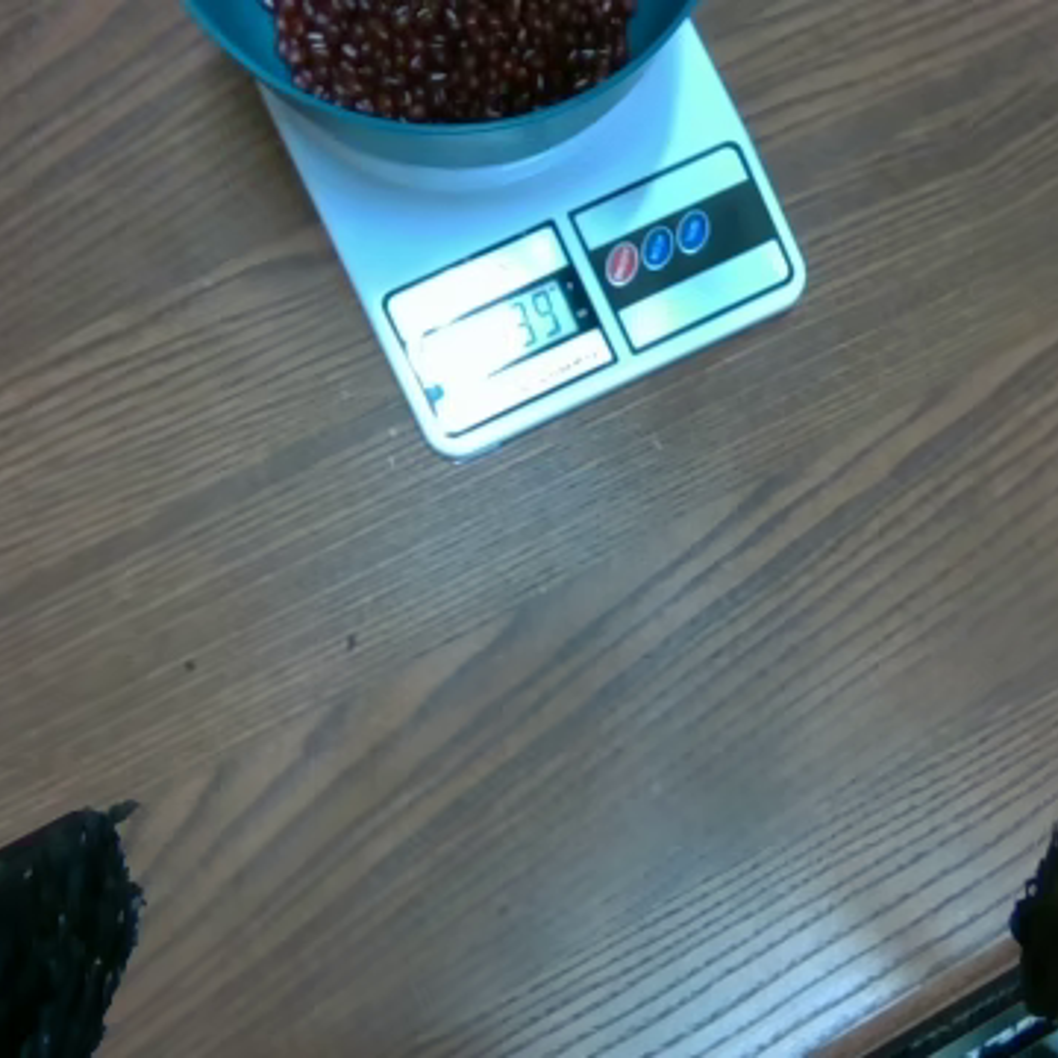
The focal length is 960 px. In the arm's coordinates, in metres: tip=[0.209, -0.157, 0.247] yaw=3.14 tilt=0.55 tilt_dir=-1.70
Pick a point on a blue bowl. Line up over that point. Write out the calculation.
Blue bowl: pixel (489, 142)
Where the gripper would land: (540, 686)
Gap right in the picture ≈ -0.019 m
Gap up in the picture ≈ 0.164 m
Picture right, in the arm's axes = (cos(yaw), sin(yaw)) = (cos(3.14), sin(3.14)) = (-1.000, 0.002)
Picture up, in the arm's axes = (-sin(yaw), cos(yaw)) = (-0.002, -1.000)
Move = gap right * picture right + gap up * picture up = -0.019 * (-1.000, 0.002) + 0.164 * (-0.002, -1.000) = (0.019, -0.164) m
Target = tip + move = (0.209, -0.157) + (0.019, -0.164) = (0.228, -0.321) m
Distance to move = sqrt(0.019^2 + (-0.164)^2) = 0.165 m
Lined up before moving (within 0.02 m)? 0.165 >= 0.02, so no
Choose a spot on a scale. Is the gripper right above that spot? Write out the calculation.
Scale: pixel (553, 268)
Where the gripper would land: (540, 686)
Gap right in the picture ≈ 0.002 m
Gap up in the picture ≈ 0.149 m
Picture right, in the arm's axes = (cos(yaw), sin(yaw)) = (cos(3.14), sin(3.14)) = (-1.000, 0.002)
Picture up, in the arm's axes = (-sin(yaw), cos(yaw)) = (-0.002, -1.000)
Move = gap right * picture right + gap up * picture up = 0.002 * (-1.000, 0.002) + 0.149 * (-0.002, -1.000) = (-0.002, -0.149) m
Target = tip + move = (0.209, -0.157) + (-0.002, -0.149) = (0.207, -0.306) m
Distance to move = sqrt((-0.002)^2 + (-0.149)^2) = 0.149 m
Lined up (within 0.02 m)? 0.149 >= 0.02, so no
